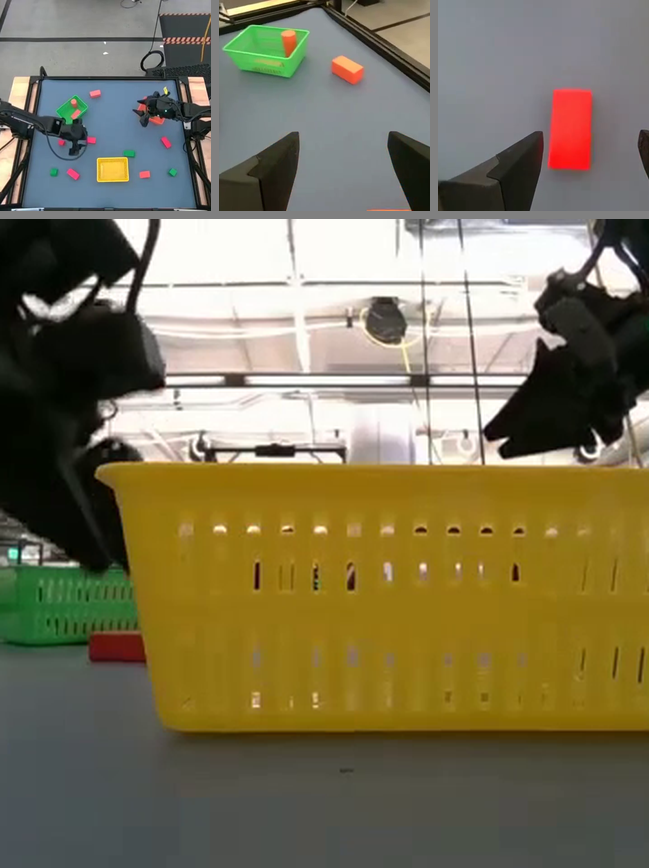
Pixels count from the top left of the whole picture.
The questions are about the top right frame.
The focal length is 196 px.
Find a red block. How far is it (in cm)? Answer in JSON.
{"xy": [571, 128], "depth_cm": 15.3}
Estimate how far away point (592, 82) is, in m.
0.177
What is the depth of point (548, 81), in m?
0.179
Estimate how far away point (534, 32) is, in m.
0.192
